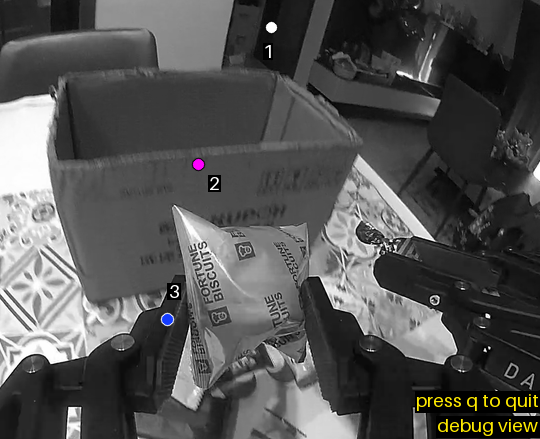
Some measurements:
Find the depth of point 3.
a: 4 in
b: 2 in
a
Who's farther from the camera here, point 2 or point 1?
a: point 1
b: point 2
a
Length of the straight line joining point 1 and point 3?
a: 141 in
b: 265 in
a
